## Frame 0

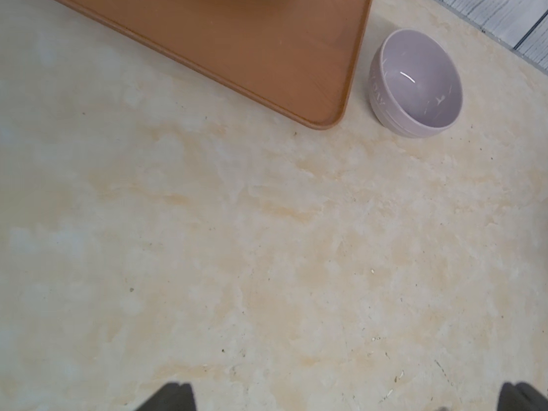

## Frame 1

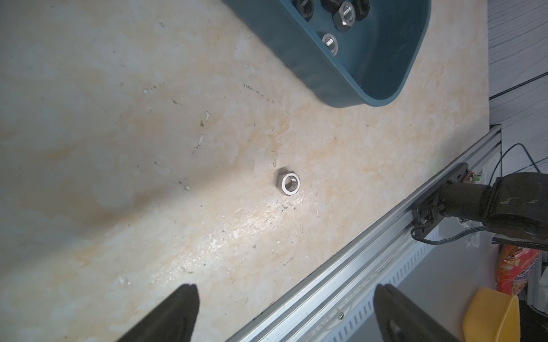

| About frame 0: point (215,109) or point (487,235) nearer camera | Point (215,109). |
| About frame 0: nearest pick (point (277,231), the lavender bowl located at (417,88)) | Point (277,231). |
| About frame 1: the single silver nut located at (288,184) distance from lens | 220 millimetres. |
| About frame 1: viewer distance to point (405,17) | 224 millimetres. |
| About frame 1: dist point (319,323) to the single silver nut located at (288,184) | 194 millimetres. |
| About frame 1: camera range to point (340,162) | 258 millimetres. |
